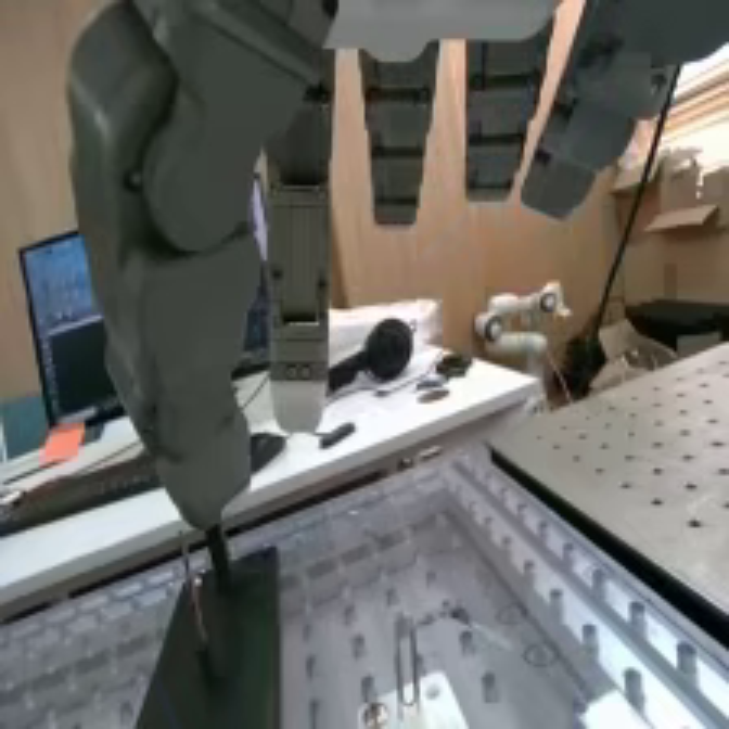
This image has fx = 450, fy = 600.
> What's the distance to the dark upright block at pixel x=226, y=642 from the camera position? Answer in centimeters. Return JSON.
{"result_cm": 24.2}
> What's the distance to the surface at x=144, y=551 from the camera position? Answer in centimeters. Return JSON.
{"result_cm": 62.4}
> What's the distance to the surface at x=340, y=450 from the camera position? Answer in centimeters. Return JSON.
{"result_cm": 69.7}
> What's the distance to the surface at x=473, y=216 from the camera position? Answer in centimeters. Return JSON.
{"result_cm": 271.9}
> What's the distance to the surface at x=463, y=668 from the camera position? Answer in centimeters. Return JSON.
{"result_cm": 19.8}
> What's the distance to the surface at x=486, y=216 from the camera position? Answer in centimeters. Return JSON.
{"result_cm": 277.7}
